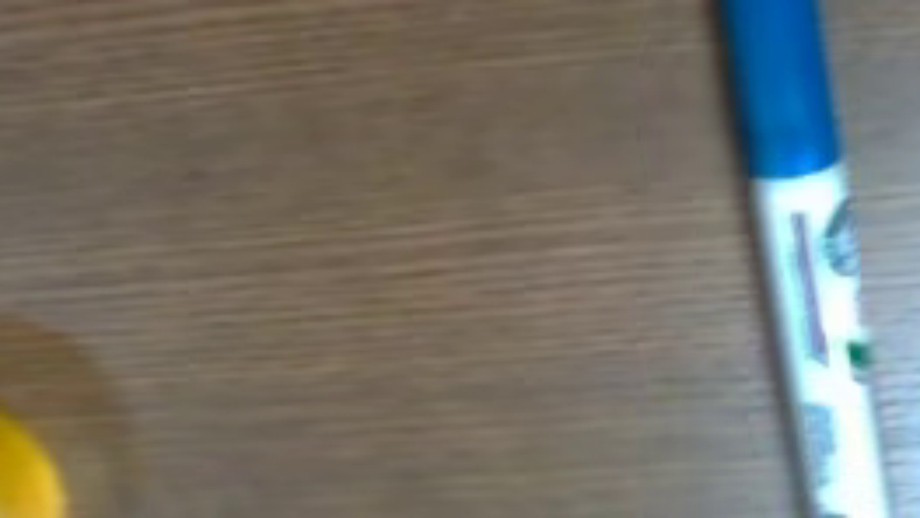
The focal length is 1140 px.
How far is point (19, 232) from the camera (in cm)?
20.4
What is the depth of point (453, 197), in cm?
20.1
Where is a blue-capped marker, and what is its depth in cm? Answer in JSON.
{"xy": [781, 82], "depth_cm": 17.9}
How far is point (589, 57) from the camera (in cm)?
19.2
